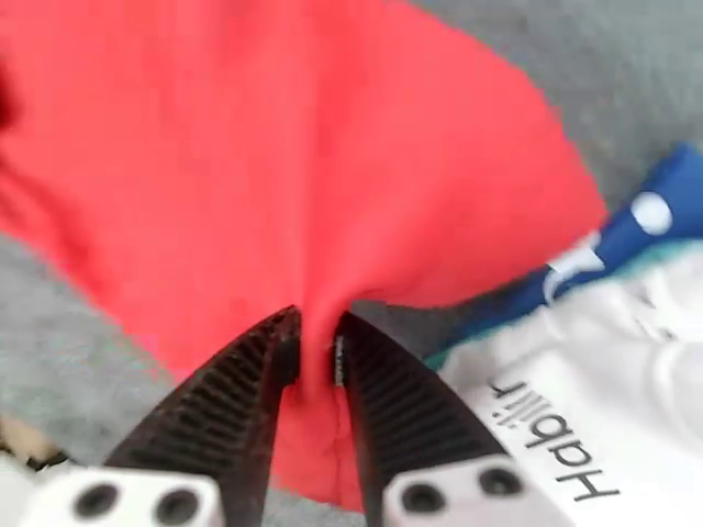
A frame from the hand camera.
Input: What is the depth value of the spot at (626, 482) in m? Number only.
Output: 0.180
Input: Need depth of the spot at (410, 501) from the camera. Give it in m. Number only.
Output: 0.075
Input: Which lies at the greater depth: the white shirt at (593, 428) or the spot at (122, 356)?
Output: spot at (122, 356)
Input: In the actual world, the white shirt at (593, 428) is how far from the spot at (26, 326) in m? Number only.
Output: 0.232
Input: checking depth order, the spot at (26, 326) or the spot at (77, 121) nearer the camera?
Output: spot at (77, 121)
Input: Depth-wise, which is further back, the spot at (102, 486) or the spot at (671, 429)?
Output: spot at (671, 429)
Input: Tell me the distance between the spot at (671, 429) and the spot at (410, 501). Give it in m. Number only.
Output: 0.105
